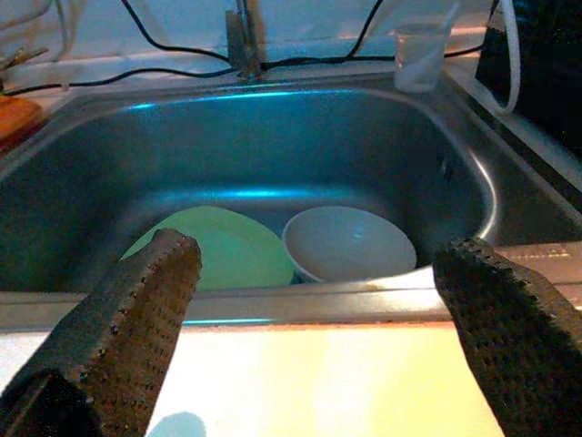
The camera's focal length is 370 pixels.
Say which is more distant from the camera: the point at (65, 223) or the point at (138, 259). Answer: The point at (65, 223) is farther.
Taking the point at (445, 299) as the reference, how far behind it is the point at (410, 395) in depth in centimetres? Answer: Something like 6.7 cm.
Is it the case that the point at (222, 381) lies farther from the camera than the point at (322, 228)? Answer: no
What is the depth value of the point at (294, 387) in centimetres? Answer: I'd estimate 17.2 cm.
